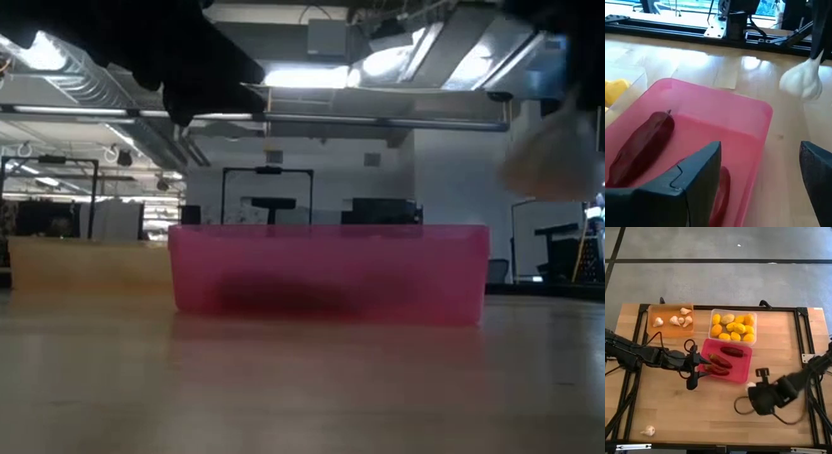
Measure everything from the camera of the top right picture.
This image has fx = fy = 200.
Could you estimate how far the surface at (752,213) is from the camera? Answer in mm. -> From the viewpoint of this photo, the surface at (752,213) is 246 millimeters away.
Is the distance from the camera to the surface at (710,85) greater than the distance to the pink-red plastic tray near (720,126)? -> Yep.
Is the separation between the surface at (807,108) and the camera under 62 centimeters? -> Yep.
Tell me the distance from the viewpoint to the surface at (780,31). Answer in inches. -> In camera coordinates, the surface at (780,31) has a depth of 24.0 inches.
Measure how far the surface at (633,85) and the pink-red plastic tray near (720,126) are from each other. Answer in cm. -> The distance from the surface at (633,85) to the pink-red plastic tray near (720,126) is 14.7 centimeters.
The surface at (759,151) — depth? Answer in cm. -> The surface at (759,151) is at a depth of 31.0 centimeters.
